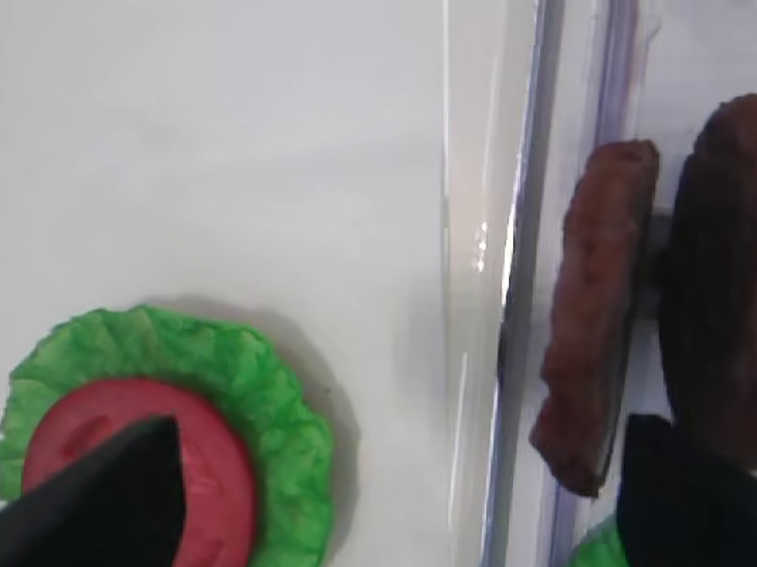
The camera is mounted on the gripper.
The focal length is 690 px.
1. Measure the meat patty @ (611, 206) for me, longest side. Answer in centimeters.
Looks like 8 cm.
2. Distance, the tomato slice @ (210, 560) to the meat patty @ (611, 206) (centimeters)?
That's roughly 17 cm.
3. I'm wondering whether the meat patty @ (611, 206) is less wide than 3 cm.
yes
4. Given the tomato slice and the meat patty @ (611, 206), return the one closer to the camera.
Closer: the meat patty
